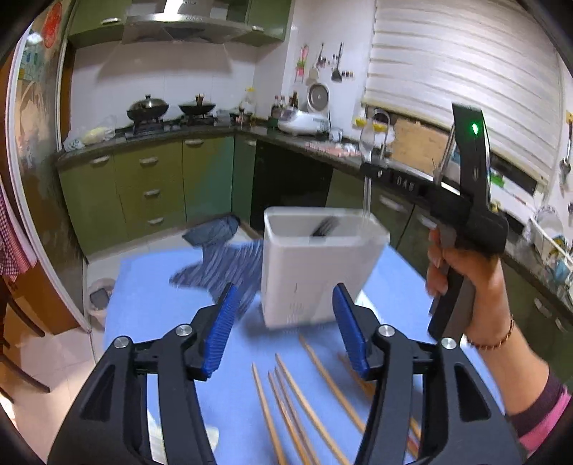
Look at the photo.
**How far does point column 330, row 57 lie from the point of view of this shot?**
I'd estimate 1.255 metres.

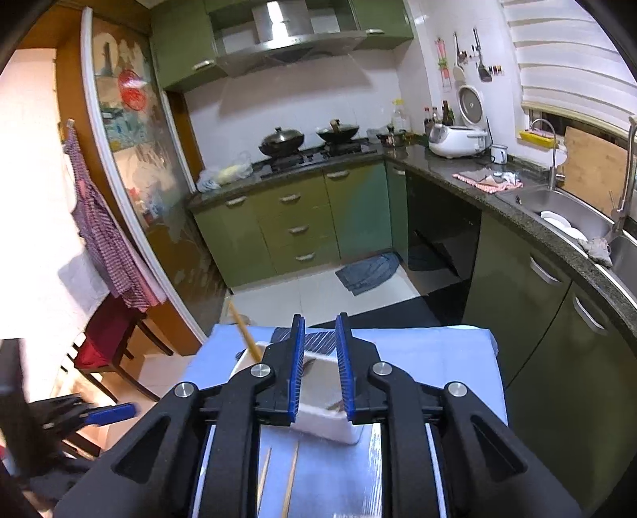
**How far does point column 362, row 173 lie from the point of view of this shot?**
I'd estimate 1.478 metres.

